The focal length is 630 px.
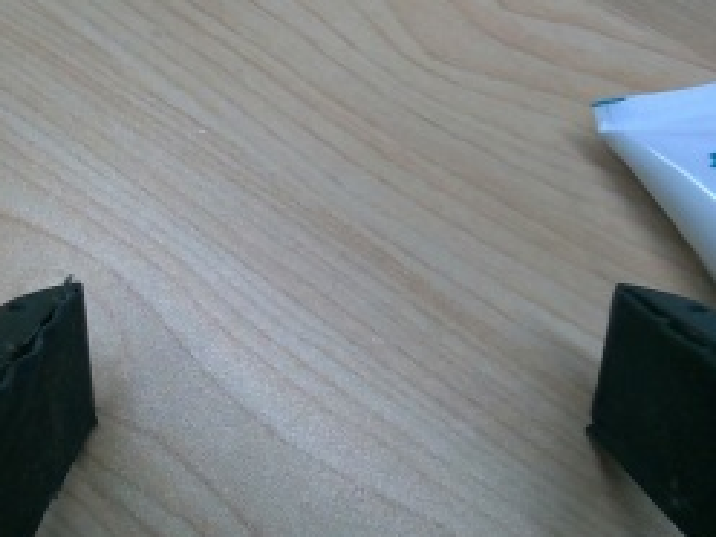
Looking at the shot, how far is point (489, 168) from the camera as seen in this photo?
5.03 inches

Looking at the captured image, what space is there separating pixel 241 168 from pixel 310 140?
0.016m

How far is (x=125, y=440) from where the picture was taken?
0.311 feet

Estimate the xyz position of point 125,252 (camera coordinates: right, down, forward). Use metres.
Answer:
(-0.043, -0.003, 0.111)

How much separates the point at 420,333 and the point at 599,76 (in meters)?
0.075

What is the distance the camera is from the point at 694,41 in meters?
0.151

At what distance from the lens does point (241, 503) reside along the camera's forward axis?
0.092 meters

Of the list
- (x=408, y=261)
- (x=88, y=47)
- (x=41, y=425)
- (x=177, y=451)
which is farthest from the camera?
(x=88, y=47)

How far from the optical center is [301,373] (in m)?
0.103

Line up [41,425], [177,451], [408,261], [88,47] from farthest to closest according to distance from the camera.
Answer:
1. [88,47]
2. [408,261]
3. [177,451]
4. [41,425]

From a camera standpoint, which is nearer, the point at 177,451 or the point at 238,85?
the point at 177,451

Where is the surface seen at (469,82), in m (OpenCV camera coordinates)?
(0.023, -0.040, 0.139)

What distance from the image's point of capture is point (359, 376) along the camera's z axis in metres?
0.104

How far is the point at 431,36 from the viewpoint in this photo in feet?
0.478

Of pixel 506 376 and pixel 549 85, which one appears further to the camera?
pixel 549 85

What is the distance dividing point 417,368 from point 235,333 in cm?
3.1

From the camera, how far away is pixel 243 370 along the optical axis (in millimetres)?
102

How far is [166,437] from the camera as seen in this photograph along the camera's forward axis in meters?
0.096

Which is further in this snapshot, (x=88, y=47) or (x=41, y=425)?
(x=88, y=47)

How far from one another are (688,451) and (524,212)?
0.058m

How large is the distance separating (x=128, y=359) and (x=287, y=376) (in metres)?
0.027

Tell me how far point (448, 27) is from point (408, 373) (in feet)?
0.280

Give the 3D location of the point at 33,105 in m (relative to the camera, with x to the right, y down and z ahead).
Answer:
(-0.069, -0.035, 0.127)
